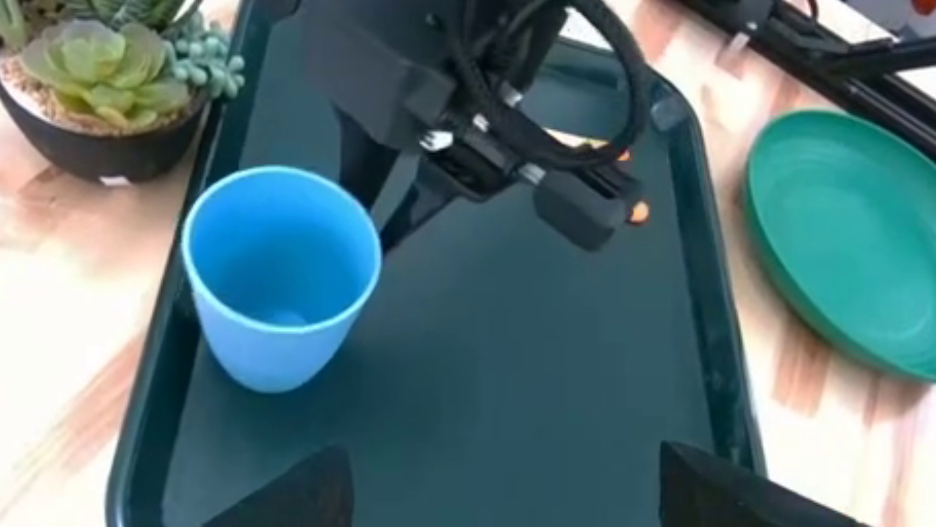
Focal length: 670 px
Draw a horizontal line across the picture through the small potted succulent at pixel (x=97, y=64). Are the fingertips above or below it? below
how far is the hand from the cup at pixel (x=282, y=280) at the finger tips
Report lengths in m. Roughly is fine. 0.25m
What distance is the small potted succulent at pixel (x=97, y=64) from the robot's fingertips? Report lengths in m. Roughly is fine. 0.32m
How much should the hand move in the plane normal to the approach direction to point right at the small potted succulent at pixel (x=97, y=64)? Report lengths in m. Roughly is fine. 0.18m to the left; 0.08m up
